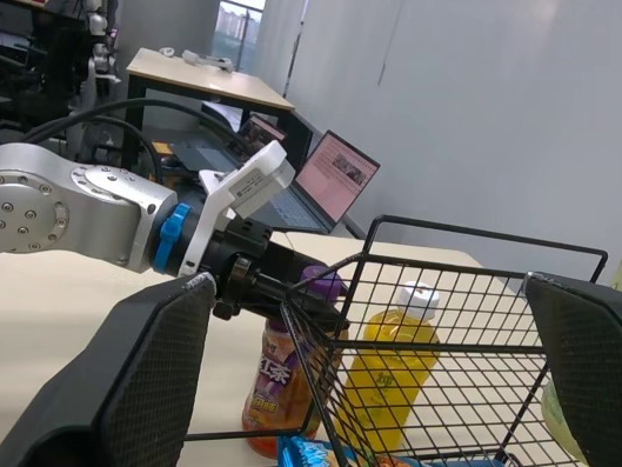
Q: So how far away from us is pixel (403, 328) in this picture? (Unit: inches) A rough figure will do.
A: The camera is 12 in from pixel (403, 328).
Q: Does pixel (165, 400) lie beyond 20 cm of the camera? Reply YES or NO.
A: NO
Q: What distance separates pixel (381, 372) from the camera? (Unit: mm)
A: Around 334 mm.
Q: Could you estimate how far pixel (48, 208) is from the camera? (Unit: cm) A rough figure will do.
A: I'd estimate 27 cm.
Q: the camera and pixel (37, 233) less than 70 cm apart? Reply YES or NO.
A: YES
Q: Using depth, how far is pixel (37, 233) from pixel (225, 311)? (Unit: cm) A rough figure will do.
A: Approximately 12 cm.
